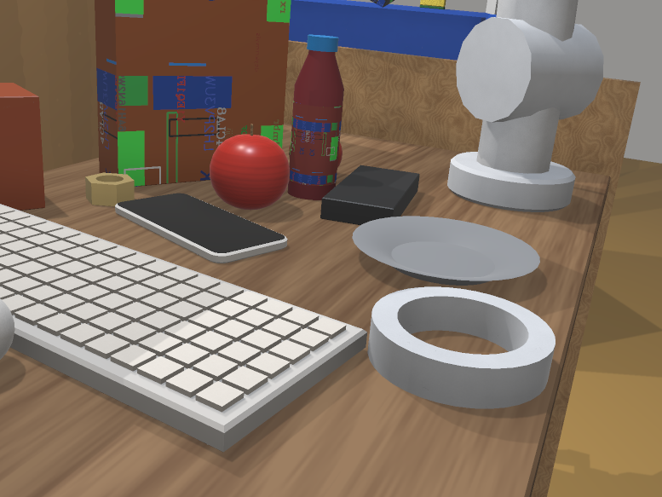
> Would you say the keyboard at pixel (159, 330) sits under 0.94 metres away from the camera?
Yes.
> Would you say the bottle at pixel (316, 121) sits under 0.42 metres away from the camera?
No.
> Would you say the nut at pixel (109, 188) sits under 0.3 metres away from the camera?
No.
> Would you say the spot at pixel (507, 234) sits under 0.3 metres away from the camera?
No.
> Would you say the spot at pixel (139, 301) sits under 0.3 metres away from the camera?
No.
